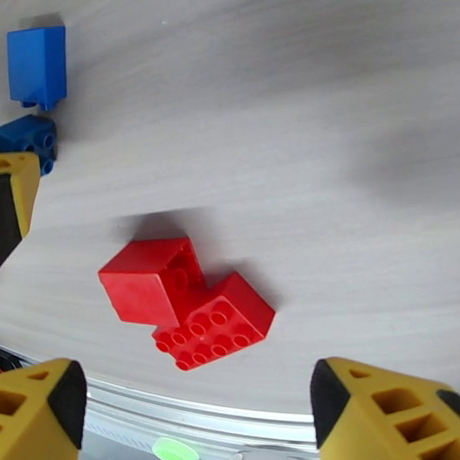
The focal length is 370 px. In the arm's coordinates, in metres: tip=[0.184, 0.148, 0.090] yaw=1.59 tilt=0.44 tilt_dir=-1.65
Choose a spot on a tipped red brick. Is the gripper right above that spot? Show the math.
Tipped red brick: pixel (146, 284)
Where the gripper would land: (287, 239)
Offset right in the picture ~ -0.054 m
Offset up in the picture ~ -0.019 m
Picture right, in the arm's axes = (cos(yaw), sin(yaw)) = (cos(1.59), sin(1.59)) = (-0.019, 1.000)
Picture up, in the arm's axes = (-sin(yaw), cos(yaw)) = (-1.000, -0.019)
Move = offset right * picture right + offset up * picture up = -0.054 * (-0.019, 1.000) + (-0.019) * (-1.000, -0.019) = (0.020, -0.054) m
New position = tip + move = (0.184, 0.148) + (0.020, -0.054) = (0.204, 0.094) m
Distance to move = sqrt(0.020**2 + (-0.054)**2) = 0.058 m
Lined up (within 0.02 m)? 0.058 >= 0.02, so no
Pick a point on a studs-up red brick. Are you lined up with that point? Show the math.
Studs-up red brick: pixel (220, 327)
Where the gripper would land: (287, 239)
Offset right in the picture ~ -0.024 m
Offset up in the picture ~ -0.045 m
Picture right, in the arm's axes = (cos(yaw), sin(yaw)) = (cos(1.59), sin(1.59)) = (-0.019, 1.000)
Picture up, in the arm's axes = (-sin(yaw), cos(yaw)) = (-1.000, -0.019)
Move = offset right * picture right + offset up * picture up = -0.024 * (-0.019, 1.000) + (-0.045) * (-1.000, -0.019) = (0.045, -0.023) m
New position = tip + move = (0.184, 0.148) + (0.045, -0.023) = (0.229, 0.125) m
Distance to move = sqrt(0.045**2 + (-0.023)**2) = 0.051 m
Lined up (within 0.02 m)? 0.051 >= 0.02, so no
